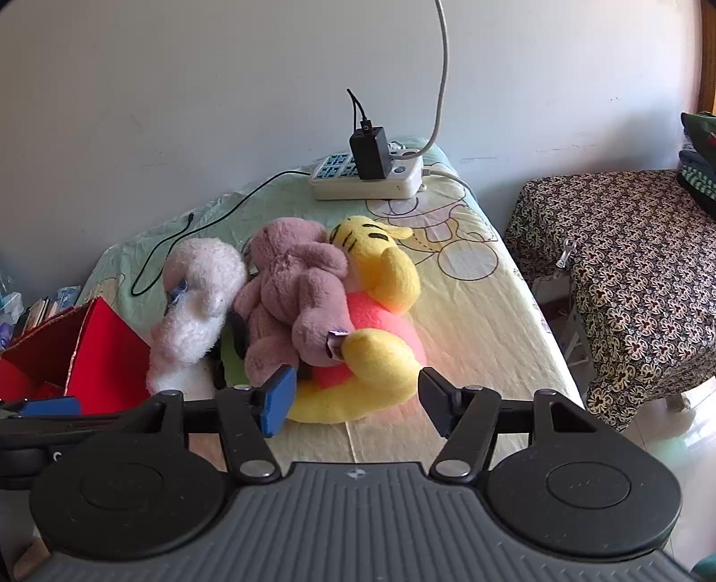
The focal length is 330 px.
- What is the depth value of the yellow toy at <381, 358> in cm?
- 20 centimetres
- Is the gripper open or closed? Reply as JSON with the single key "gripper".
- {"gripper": "open"}
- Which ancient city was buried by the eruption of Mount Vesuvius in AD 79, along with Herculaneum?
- Pompeii
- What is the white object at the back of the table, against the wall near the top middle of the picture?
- a power strip
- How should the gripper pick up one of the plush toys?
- Squeeze its soft body gently and lift slowly.
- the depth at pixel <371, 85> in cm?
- 50 centimetres
